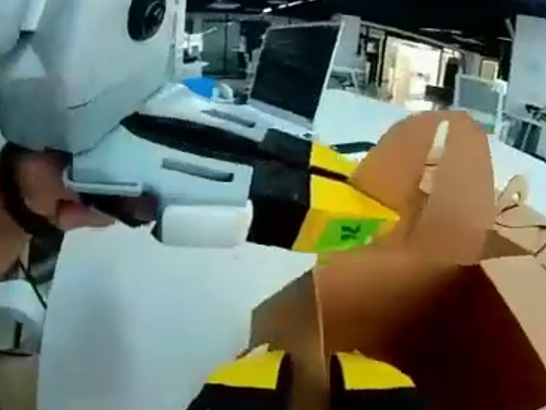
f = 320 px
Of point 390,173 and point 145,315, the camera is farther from point 145,315.
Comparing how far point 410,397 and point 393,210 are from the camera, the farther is point 393,210.
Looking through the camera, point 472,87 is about 2095 millimeters away.
